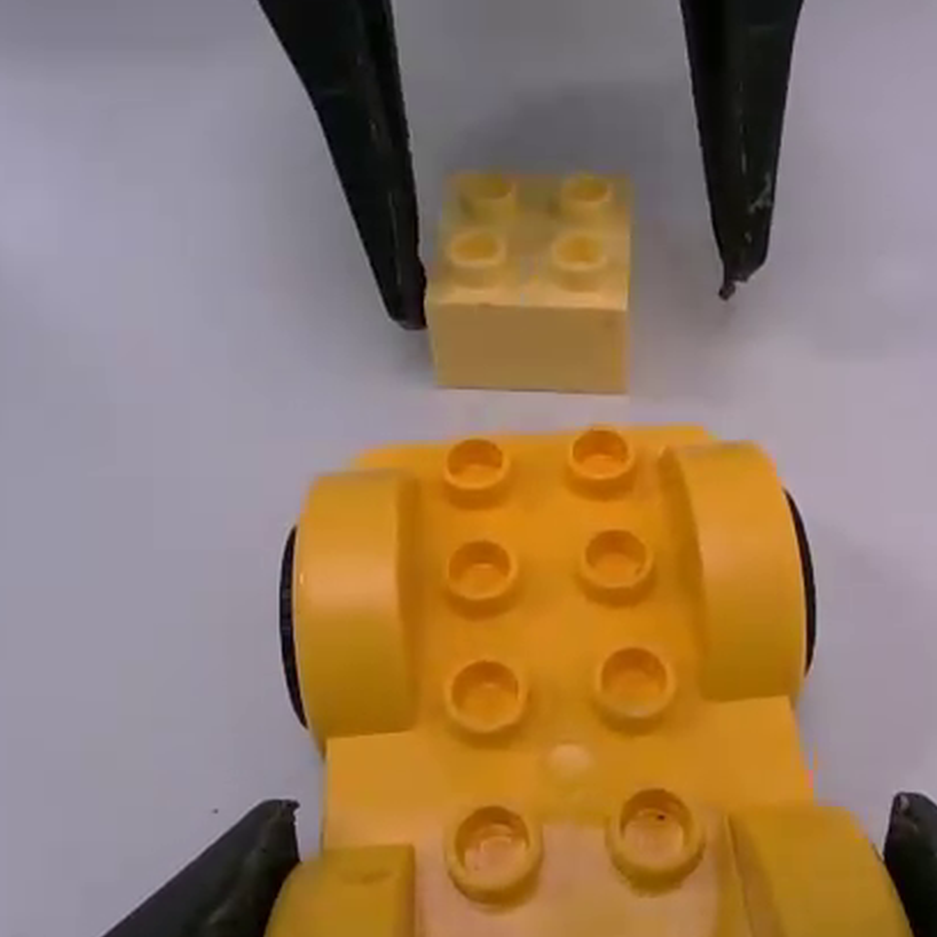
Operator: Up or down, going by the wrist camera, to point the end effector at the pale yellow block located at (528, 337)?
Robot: up
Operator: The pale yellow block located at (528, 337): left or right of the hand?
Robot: left
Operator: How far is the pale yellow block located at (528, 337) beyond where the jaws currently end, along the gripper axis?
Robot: 7.5 cm
